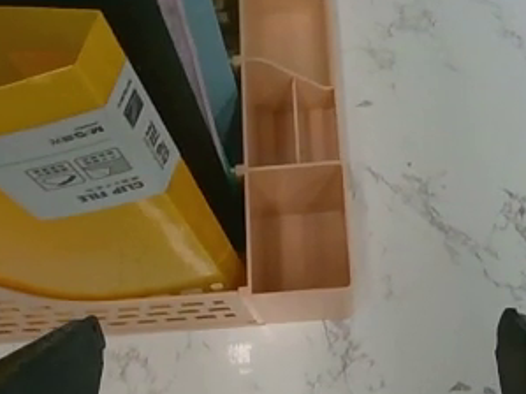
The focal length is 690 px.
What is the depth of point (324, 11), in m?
0.525
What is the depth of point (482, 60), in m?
0.549
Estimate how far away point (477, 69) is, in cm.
54.7
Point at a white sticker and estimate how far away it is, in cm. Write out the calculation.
Location: (104, 157)
Opposite edges: (8, 194), (159, 120)
Span in pixels = sqrt((159 - 8)^2 + (194 - 120)^2) = 168 px
Actual span: about 6.2 cm
Distance = focal length * actual span / span in pixels = 690 * 6.2 / 168 = 25.5 cm
